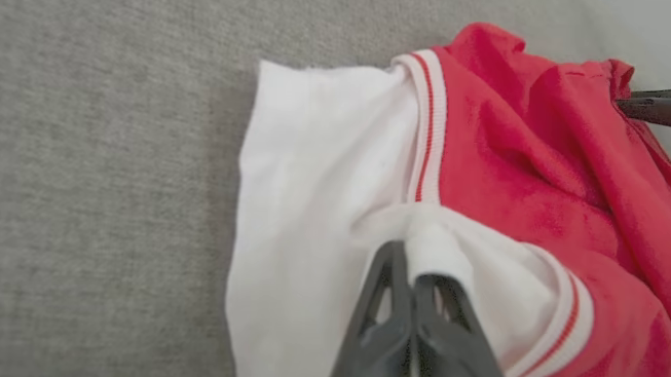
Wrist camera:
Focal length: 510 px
Prompt: I need to know which of point column 5, row 89 and point column 344, row 137 is farther from the camera.
Response: point column 344, row 137

Prompt: Which is nearer to the camera, would you say: point column 479, row 168 or point column 380, row 170?
Response: point column 380, row 170

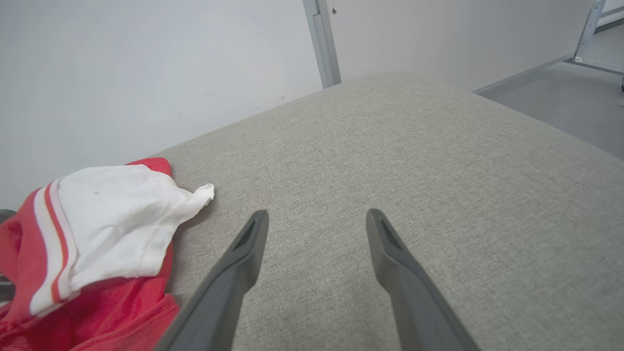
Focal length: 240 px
Prompt: I need to know which of point column 378, row 178 and point column 403, row 126 is farther from the camera.
Response: point column 403, row 126

Prompt: Which is nearer to the camera, would you say: point column 229, row 135 or point column 223, row 159?
Response: point column 223, row 159

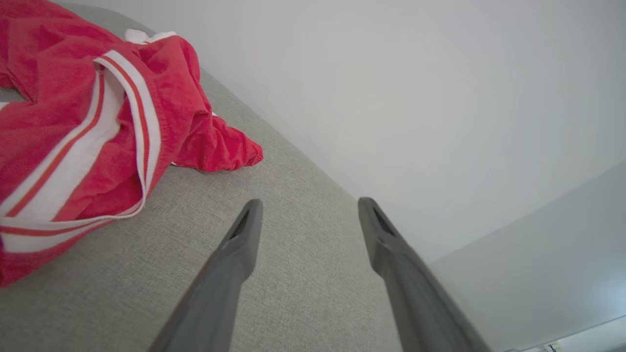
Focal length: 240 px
Prompt: I need to know which of point column 152, row 271 and point column 304, row 237 is farther from the camera.
Response: point column 304, row 237

Prompt: Which is nearer to the camera, would you say: point column 74, row 142 or point column 352, row 115?
Response: point column 74, row 142

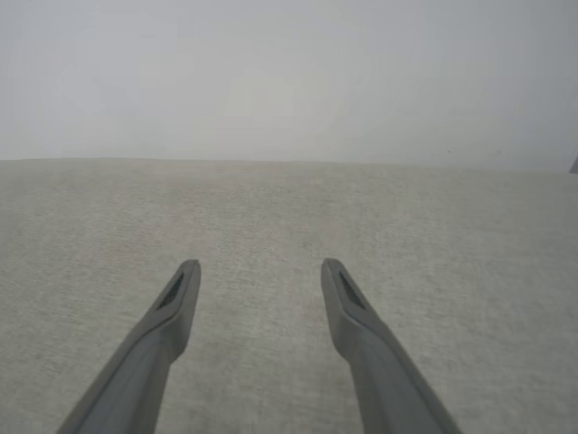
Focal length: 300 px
Prompt: I need to know which of point column 97, row 108 and point column 387, row 371 is farther from the camera.
Response: point column 97, row 108

Prompt: Which is nearer to the camera, would you say: point column 192, row 392 or point column 295, row 165?
Response: point column 192, row 392

